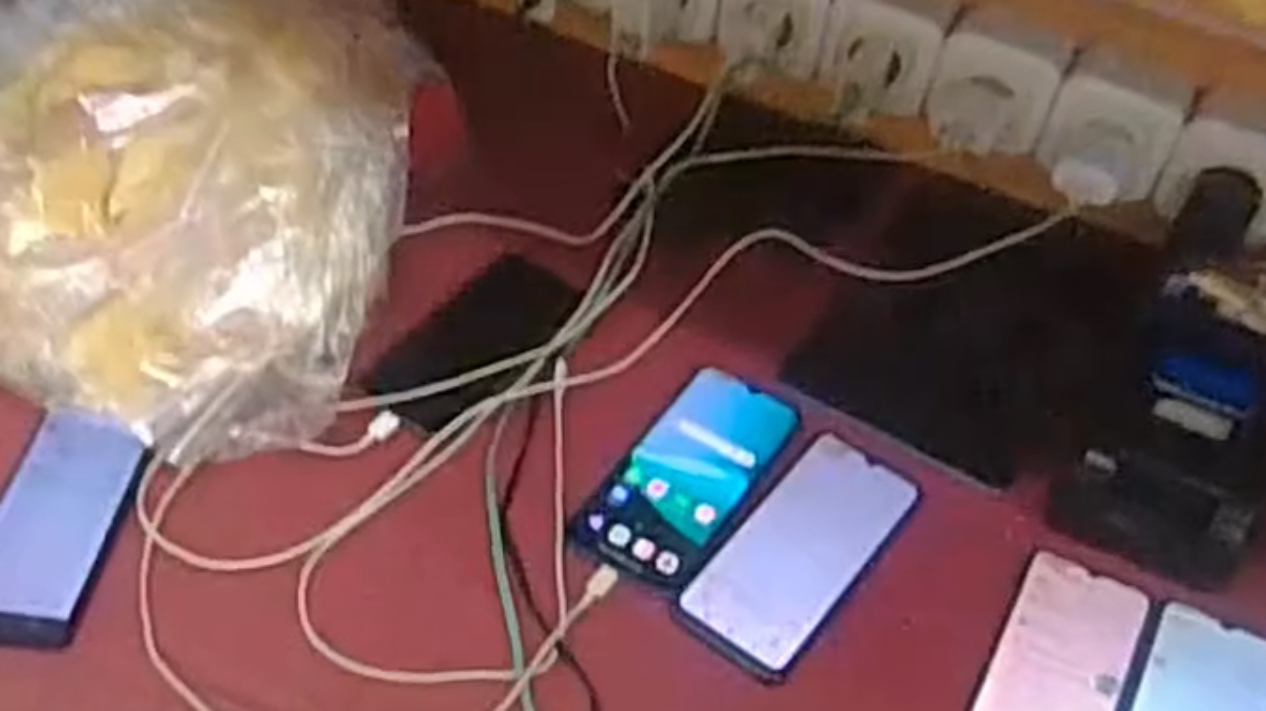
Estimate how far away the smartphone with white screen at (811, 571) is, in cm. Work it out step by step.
Edges: (873, 458), (720, 652)
Actual size ≈ 14.6 cm
Size in pixels = sqrt((873 - 720)^2 + (652 - 458)^2) = 247 px
Focal length ≈ 1290 px
Distance from the camera = focal length * actual size / size in pixels = 1290 * 14.6 / 247 = 76.3 cm
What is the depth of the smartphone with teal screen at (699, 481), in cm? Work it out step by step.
Edges: (765, 389), (615, 570)
Actual size ≈ 14.5 cm
Size in pixels = sqrt((765 - 615)^2 + (570 - 389)^2) = 235 px
Distance from the camera = focal length * actual size / size in pixels = 1290 * 14.5 / 235 = 79.6 cm
